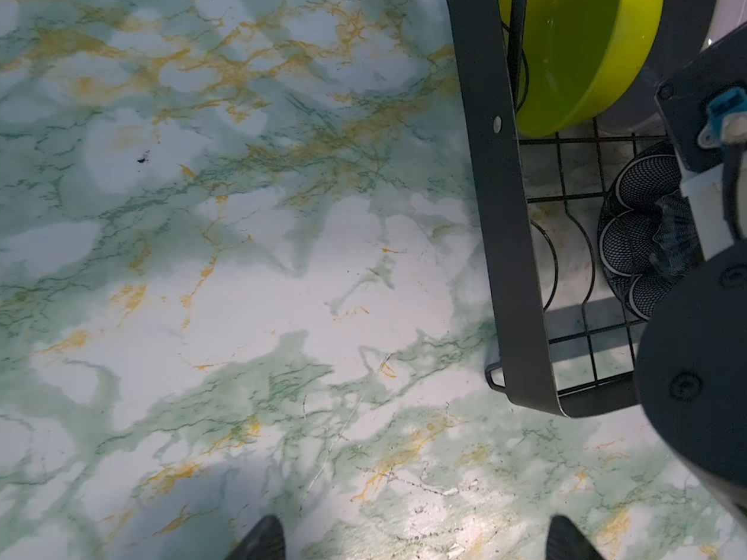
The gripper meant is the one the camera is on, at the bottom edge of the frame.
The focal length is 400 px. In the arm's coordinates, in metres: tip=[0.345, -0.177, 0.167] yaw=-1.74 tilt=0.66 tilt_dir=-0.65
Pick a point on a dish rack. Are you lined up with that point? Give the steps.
Dish rack: at (580, 354)
Going straight down, the gripper lands at: (320, 430)
Offset right in the image ≈ 0.193 m
Offset up in the image ≈ 0.043 m
Image right, in the arm's axes = (cos(yaw), sin(yaw)) = (cos(-1.74), sin(-1.74)) = (-0.168, -0.986)
Image up, in the arm's axes = (-sin(yaw), cos(yaw)) = (0.986, -0.168)
Move = offset right × image right + offset up × image up = 0.193 × (-0.168, -0.986) + 0.043 × (0.986, -0.168) = (0.010, -0.198) m
New position = tip + move = (0.345, -0.177) + (0.010, -0.198) = (0.355, -0.375) m
Distance to move = √(0.010² + (-0.198)²) = 0.198 m
Lined up (within 0.02 m)? 0.198 ≥ 0.02, so no
